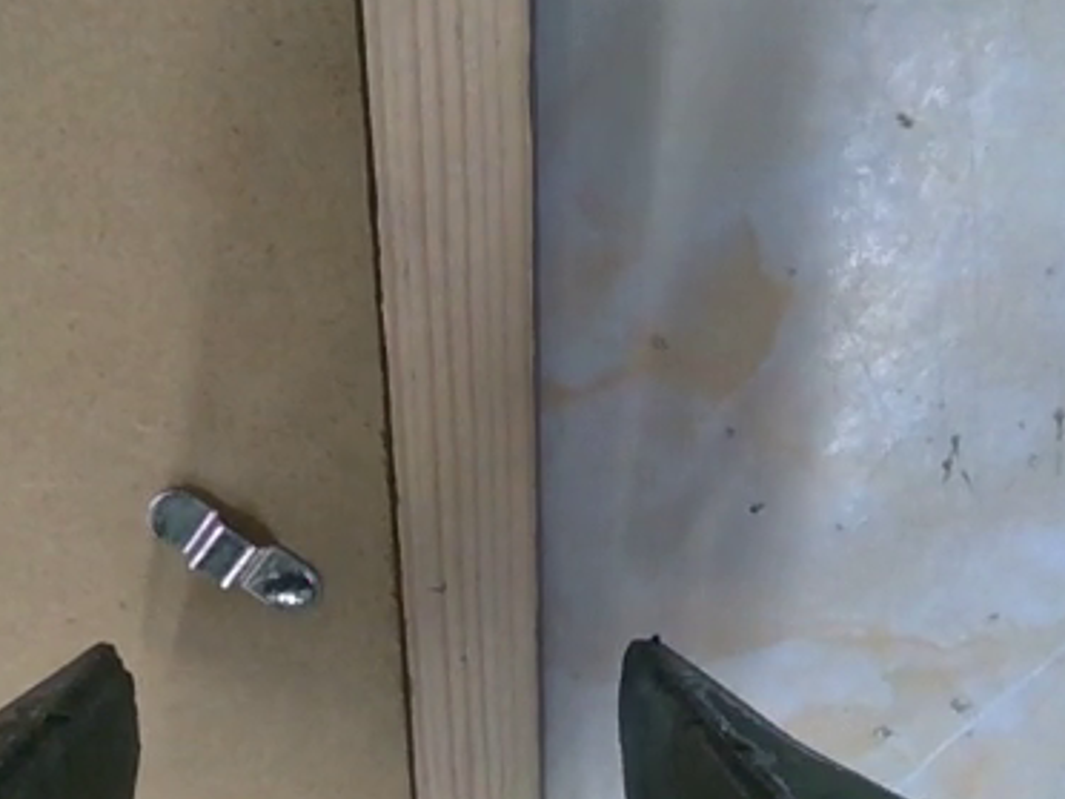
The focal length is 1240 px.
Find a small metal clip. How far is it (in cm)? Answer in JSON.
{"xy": [244, 565], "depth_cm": 15.0}
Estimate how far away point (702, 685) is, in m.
0.125
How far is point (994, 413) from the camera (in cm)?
14.0
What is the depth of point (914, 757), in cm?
16.2
